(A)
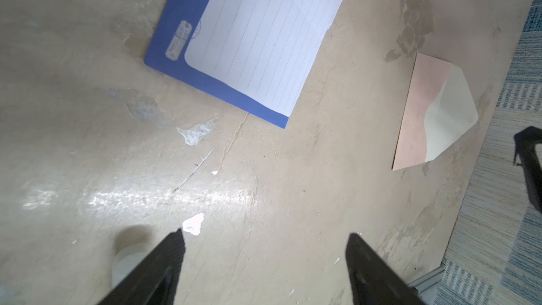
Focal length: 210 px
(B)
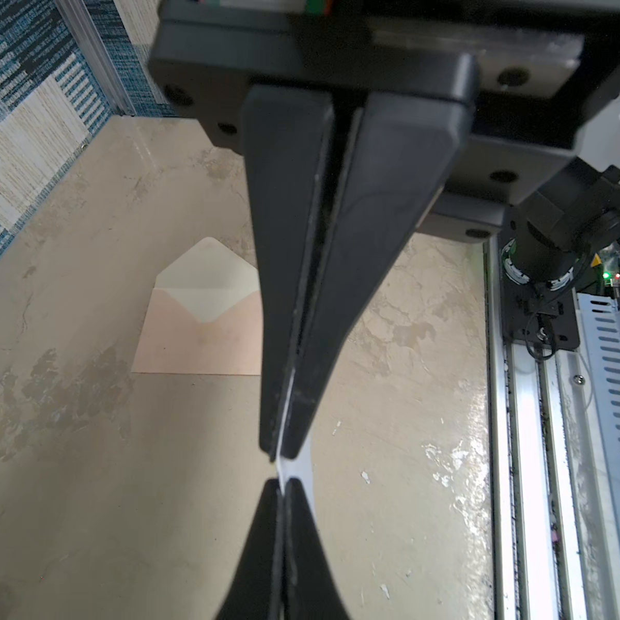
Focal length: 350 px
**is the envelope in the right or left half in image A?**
right

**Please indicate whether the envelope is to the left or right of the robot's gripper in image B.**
left

